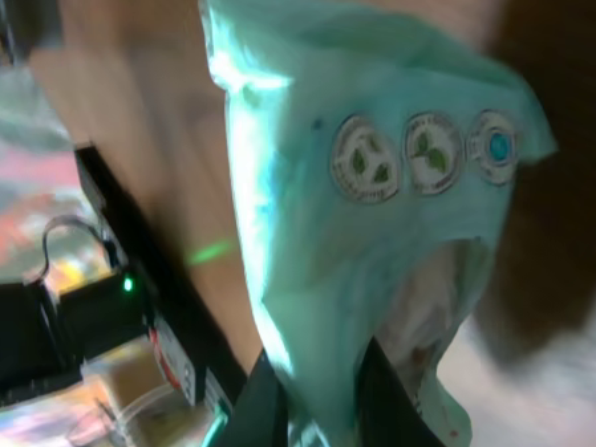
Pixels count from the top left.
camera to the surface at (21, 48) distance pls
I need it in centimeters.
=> 41.4 centimeters
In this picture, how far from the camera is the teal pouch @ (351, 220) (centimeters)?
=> 7.0 centimeters
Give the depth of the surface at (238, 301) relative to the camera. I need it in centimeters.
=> 27.5 centimeters
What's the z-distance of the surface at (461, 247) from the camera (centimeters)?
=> 8.5 centimeters
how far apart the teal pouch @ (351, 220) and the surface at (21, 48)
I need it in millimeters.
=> 471 millimeters
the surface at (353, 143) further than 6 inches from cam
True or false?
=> false
